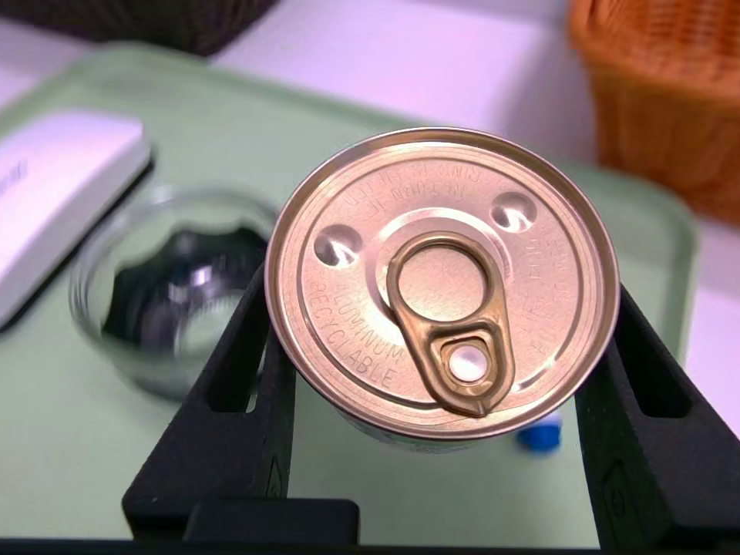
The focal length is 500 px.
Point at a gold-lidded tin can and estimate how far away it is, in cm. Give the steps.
Location: (442, 270)
Opposite edges: (274, 326), (610, 242)
Span in pixels = √((610 − 274)² + (326 − 242)²) = 346 px
Actual span ≈ 6.8 cm
Depth = focal length × actual span / span in pixels = 500 × 6.8 / 346 = 9.8 cm
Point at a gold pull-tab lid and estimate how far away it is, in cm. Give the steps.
Location: (459, 349)
Opposite edges: (437, 232), (463, 414)
Span in pixels = √((463 − 437)² + (414 − 232)²) = 184 px
Actual span ≈ 3.5 cm
Depth = focal length × actual span / span in pixels = 500 × 3.5 / 184 = 9.5 cm
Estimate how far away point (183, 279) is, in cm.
19.7
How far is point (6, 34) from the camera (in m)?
0.38
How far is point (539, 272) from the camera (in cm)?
9.7
